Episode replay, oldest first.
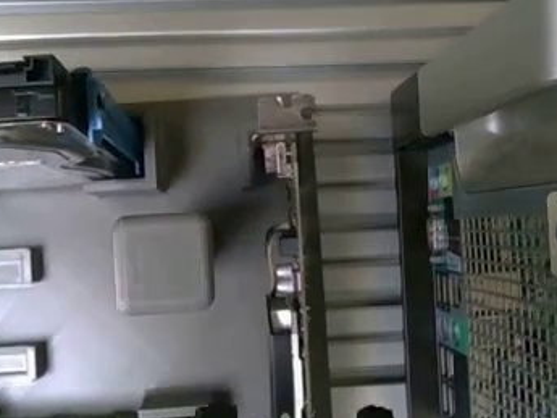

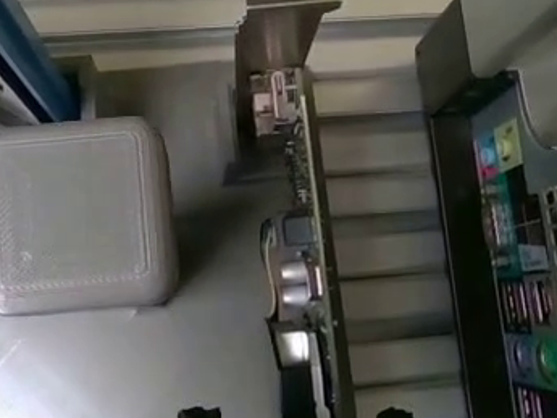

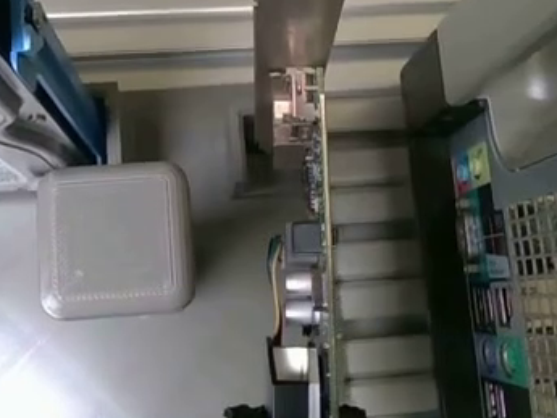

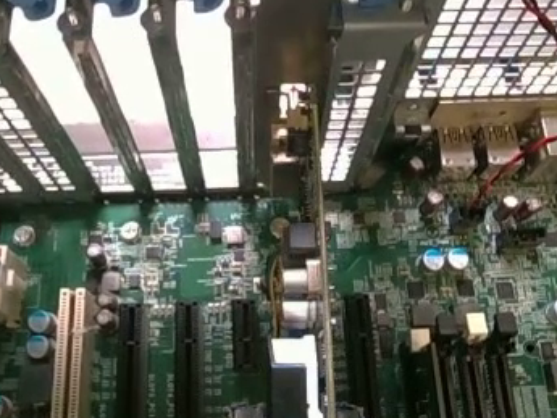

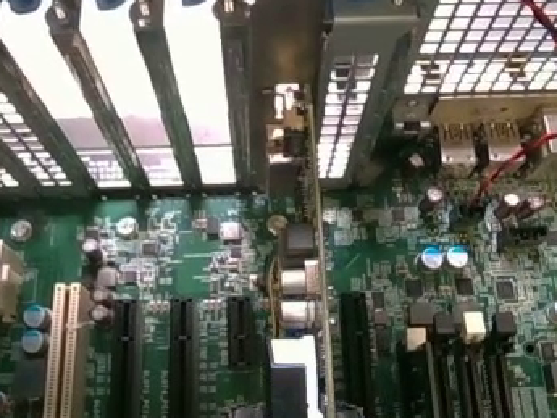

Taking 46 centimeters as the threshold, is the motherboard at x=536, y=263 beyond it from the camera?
No.
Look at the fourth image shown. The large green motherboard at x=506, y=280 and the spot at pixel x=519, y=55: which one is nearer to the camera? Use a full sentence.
Depth-wise, of the large green motherboard at x=506, y=280 and the spot at pixel x=519, y=55, the nearer is the spot at pixel x=519, y=55.
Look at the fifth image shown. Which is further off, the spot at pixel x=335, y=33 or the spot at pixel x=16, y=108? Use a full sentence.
Of the pair the spot at pixel x=335, y=33 and the spot at pixel x=16, y=108, the one farther out is the spot at pixel x=16, y=108.
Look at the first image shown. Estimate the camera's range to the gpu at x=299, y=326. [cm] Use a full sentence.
The gpu at x=299, y=326 sits 25.1 centimeters from the camera.
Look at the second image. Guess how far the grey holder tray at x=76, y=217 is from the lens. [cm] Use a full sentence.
Along the camera's viewing axis, the grey holder tray at x=76, y=217 is 9.2 centimeters out.
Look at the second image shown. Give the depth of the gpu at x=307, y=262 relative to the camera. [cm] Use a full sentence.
The estimated depth of the gpu at x=307, y=262 from the camera is 16.1 centimeters.
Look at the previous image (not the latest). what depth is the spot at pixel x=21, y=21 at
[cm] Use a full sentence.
The range from the camera to the spot at pixel x=21, y=21 is 15.1 centimeters.
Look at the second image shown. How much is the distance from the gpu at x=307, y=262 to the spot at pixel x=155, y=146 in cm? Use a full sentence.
The gpu at x=307, y=262 and the spot at pixel x=155, y=146 are 7.3 centimeters apart.
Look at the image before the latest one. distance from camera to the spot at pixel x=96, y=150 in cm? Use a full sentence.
By my estimate, the spot at pixel x=96, y=150 is 21.2 centimeters from the camera.
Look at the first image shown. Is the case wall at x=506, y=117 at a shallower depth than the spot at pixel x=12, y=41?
Yes.
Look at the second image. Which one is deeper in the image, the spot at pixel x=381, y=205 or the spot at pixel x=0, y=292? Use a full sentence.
Of the spot at pixel x=0, y=292 and the spot at pixel x=381, y=205, the more remote from the camera is the spot at pixel x=381, y=205.
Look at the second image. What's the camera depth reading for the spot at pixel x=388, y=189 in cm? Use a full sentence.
Relative to the camera, the spot at pixel x=388, y=189 sits at a depth of 25.0 centimeters.
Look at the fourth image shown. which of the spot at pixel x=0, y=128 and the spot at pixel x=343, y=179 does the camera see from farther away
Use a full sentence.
Out of the spot at pixel x=0, y=128 and the spot at pixel x=343, y=179, the one further from the camera is the spot at pixel x=343, y=179.
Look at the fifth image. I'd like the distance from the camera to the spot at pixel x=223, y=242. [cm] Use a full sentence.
In camera coordinates, the spot at pixel x=223, y=242 has a depth of 24.5 centimeters.
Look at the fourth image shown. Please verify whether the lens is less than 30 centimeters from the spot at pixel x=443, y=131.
Yes.
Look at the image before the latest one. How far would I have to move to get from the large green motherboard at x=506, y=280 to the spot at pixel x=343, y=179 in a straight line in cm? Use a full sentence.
Going straight from the large green motherboard at x=506, y=280 to the spot at pixel x=343, y=179 covers 7.3 centimeters.
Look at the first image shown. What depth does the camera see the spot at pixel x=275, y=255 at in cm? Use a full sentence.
The distance from the camera to the spot at pixel x=275, y=255 comes out to 26.6 centimeters.
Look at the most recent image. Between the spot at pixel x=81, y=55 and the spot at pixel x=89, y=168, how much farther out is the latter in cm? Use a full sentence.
With the spot at pixel x=81, y=55 set to zero depth, the spot at pixel x=89, y=168 sits at 7.0 centimeters.
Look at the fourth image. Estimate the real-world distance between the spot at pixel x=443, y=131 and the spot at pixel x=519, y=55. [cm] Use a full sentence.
In the real scene, the spot at pixel x=443, y=131 and the spot at pixel x=519, y=55 are separated by 4.7 centimeters, point to point.
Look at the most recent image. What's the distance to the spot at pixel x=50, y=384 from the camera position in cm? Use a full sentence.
Along the camera's viewing axis, the spot at pixel x=50, y=384 is 21.5 centimeters out.
